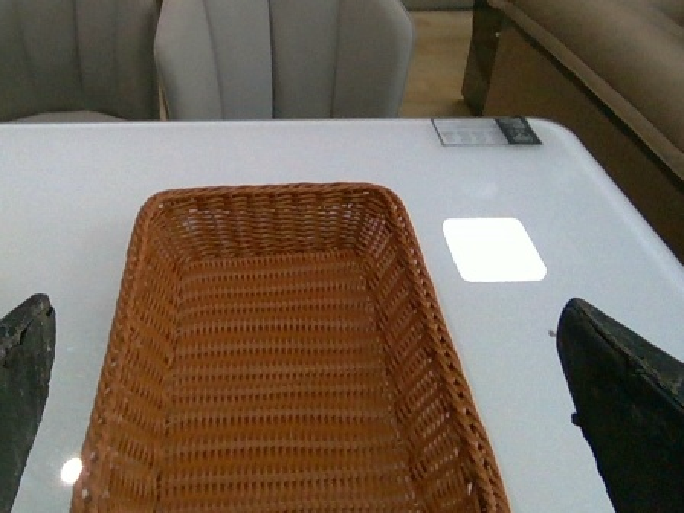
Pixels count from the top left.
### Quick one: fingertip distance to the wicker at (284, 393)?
It's 38.5 centimeters.

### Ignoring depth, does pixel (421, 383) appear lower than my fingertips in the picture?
Yes.

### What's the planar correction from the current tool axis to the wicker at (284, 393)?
It's 1.2 centimeters right and 30.1 centimeters down.

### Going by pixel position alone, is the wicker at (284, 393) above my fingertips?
No.

